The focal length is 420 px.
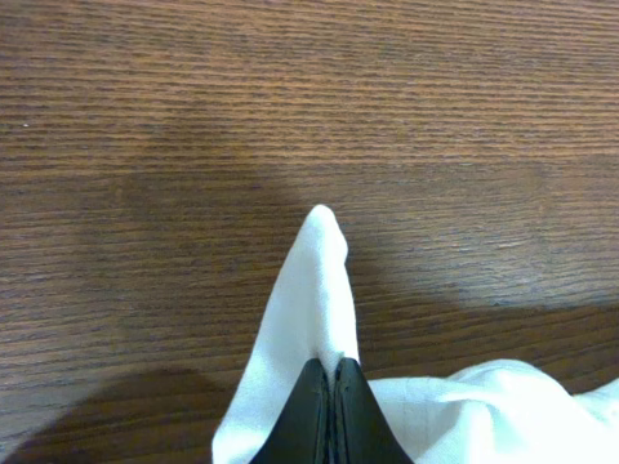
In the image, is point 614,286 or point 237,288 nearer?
point 237,288

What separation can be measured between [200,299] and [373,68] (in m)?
0.097

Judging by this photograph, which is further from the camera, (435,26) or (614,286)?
(614,286)

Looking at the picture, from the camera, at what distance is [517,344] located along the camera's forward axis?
16.3cm

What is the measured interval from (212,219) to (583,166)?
147mm

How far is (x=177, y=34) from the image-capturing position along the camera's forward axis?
132mm

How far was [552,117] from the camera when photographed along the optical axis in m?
0.158

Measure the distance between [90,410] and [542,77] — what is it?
0.198 m

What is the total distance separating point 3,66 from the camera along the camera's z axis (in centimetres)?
12.4

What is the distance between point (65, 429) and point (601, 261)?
0.208 meters

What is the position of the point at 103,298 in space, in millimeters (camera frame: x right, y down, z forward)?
(-64, 21, 134)

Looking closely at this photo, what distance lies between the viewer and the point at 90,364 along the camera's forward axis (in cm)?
13.5

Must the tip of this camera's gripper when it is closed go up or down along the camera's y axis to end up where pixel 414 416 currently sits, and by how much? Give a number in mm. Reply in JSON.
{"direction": "down", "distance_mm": 33}

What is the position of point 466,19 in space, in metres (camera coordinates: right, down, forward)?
(0.057, -0.077, 0.148)

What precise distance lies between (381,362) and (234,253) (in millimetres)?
67

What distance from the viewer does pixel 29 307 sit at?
130mm

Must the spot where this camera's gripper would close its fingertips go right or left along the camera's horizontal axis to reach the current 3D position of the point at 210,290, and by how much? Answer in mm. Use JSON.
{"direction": "left", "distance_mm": 38}

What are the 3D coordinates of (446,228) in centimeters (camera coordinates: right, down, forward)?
(5.1, -0.1, 15.3)

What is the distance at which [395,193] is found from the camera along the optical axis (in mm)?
148

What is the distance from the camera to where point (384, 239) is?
0.489ft

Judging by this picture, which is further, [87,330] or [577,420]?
[577,420]

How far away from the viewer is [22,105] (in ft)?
0.414

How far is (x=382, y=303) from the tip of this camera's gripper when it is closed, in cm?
6.0

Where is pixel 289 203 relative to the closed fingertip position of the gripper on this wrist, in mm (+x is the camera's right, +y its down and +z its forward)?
(-12, -44, 47)

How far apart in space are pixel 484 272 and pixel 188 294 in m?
0.108
